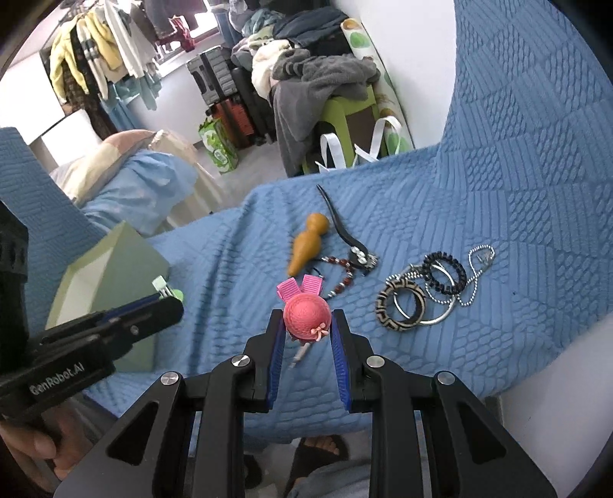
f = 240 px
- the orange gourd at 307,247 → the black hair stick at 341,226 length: 5.0 centimeters
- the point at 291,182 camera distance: 36.9 centimeters
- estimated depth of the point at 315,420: 16.0 centimeters
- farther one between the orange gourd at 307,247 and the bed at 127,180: The bed
